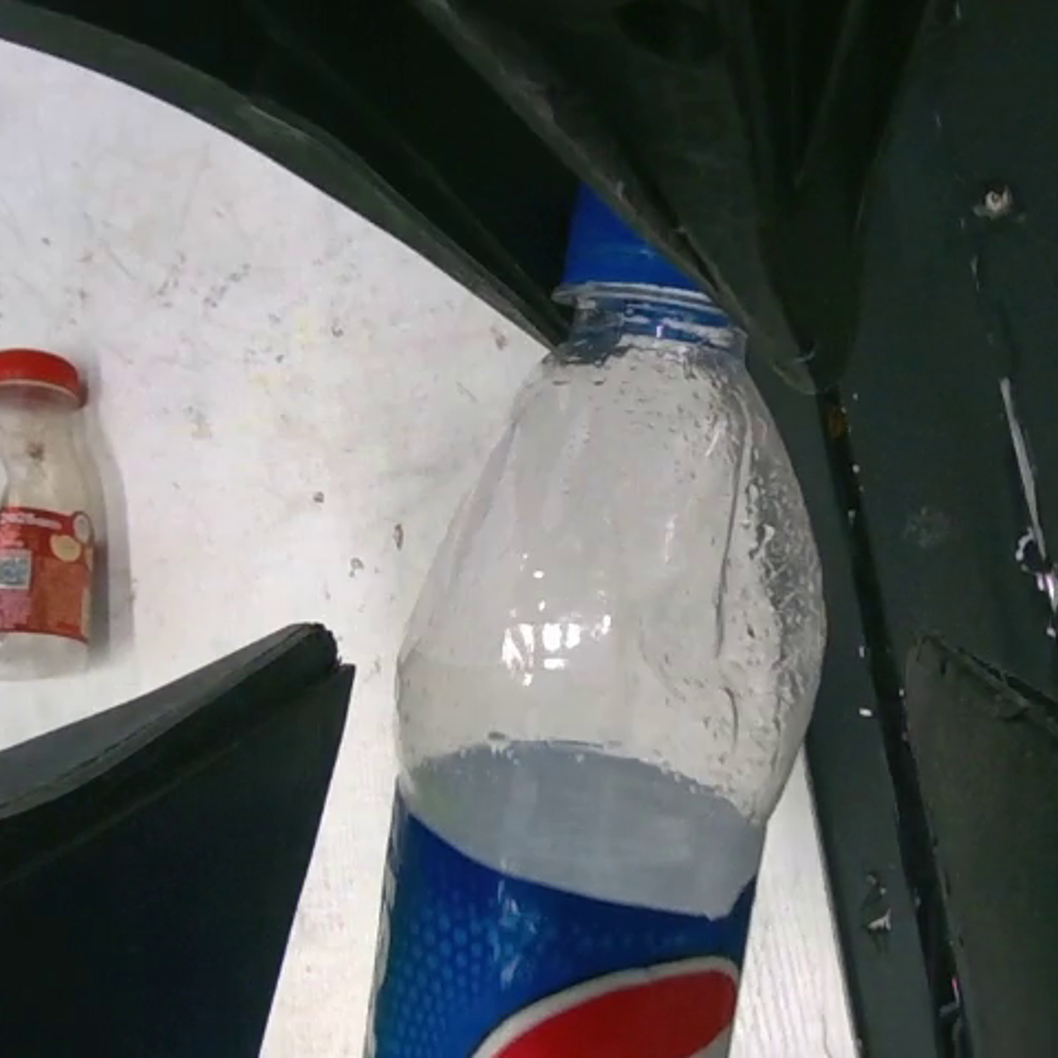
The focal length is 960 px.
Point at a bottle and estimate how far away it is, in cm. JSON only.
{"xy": [613, 640], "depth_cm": 11.9}
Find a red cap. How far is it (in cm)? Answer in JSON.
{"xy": [12, 364], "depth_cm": 43.4}
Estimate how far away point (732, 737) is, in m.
0.123
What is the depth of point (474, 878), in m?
0.120
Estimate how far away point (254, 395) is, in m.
0.444
